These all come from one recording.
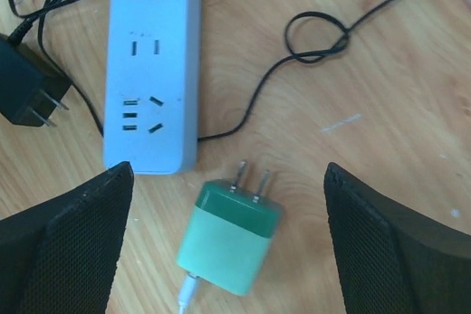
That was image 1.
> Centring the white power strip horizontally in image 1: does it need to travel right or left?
right
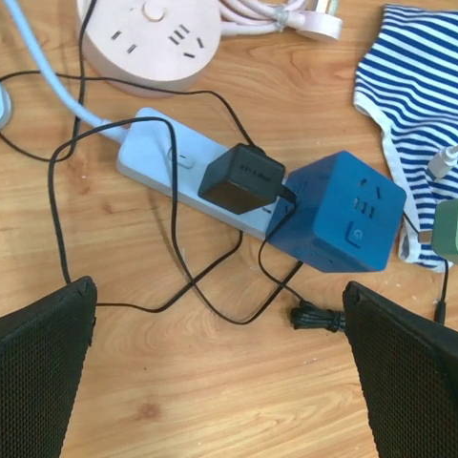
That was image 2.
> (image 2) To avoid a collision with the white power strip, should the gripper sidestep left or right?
right
